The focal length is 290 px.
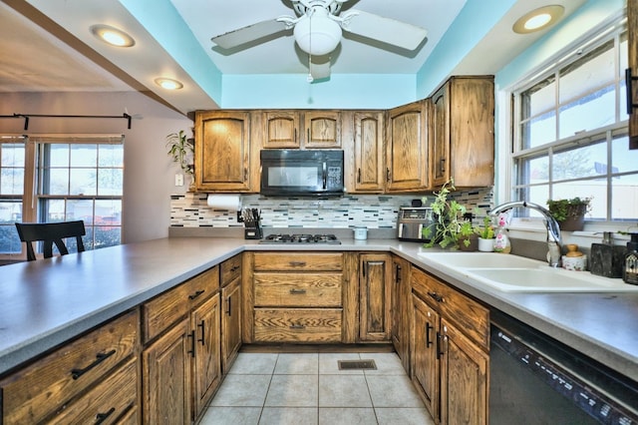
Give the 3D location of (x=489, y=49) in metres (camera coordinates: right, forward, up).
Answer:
(0.99, 1.66, 0.94)

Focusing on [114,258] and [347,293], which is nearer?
[114,258]

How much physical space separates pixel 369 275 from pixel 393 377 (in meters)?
0.70

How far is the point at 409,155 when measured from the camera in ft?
7.81

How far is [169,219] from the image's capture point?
2.82 metres

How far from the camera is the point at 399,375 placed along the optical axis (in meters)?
1.94

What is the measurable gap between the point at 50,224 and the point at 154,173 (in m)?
1.19

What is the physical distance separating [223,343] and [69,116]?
2.72 m

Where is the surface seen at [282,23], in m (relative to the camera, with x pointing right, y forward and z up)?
(-0.20, 1.54, 1.01)

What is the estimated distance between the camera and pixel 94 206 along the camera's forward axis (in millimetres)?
2859

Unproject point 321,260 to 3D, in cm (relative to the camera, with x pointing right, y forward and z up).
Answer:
(2, 225, -38)

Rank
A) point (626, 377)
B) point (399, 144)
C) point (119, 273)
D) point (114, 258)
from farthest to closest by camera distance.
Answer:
point (399, 144)
point (114, 258)
point (119, 273)
point (626, 377)

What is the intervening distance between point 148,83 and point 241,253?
1.42m

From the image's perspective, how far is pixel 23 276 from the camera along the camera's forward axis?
1096 mm

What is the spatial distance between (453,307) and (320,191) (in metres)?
1.49

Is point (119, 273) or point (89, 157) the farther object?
point (89, 157)

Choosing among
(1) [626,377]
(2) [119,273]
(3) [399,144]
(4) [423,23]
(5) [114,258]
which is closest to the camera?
(1) [626,377]

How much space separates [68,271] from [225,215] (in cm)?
166

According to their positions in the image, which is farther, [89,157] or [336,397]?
[89,157]

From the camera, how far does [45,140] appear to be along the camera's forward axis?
2816mm

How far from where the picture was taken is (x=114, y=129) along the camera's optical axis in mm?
2814

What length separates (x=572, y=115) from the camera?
4.82 feet

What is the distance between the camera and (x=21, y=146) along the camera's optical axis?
284cm
